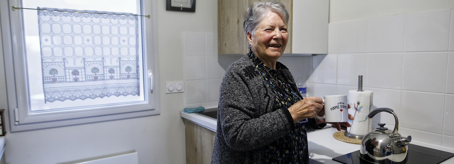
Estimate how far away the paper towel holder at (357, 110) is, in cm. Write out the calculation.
Opposite edges: (362, 76), (357, 139)
Real span ≈ 30.8 cm
Apparent span = sqrt((362 - 357)^2 + (139 - 76)^2) = 63 px
Focal length ≈ 290 px
Distance = focal length * real span / apparent span = 290 * 30.8 / 63 = 141.8 cm
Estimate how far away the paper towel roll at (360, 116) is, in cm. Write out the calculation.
Opposite edges: (364, 90), (362, 137)
Real span ≈ 22.2 cm
Apparent span = sqrt((364 - 362)^2 + (137 - 90)^2) = 47 px
Distance = focal length * real span / apparent span = 290 * 22.2 / 47 = 137.0 cm
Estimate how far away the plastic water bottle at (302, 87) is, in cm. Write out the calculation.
Opposite edges: (300, 76), (303, 97)
Real span ≈ 13.8 cm
Apparent span = sqrt((303 - 300)^2 + (97 - 76)^2) = 21 px
Distance = focal length * real span / apparent span = 290 * 13.8 / 21 = 190.6 cm
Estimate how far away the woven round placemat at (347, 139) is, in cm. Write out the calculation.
Opposite edges: (333, 133), (361, 141)
Real span ≈ 14.3 cm
Apparent span = sqrt((361 - 333)^2 + (141 - 133)^2) = 29 px
Distance = focal length * real span / apparent span = 290 * 14.3 / 29 = 143.0 cm
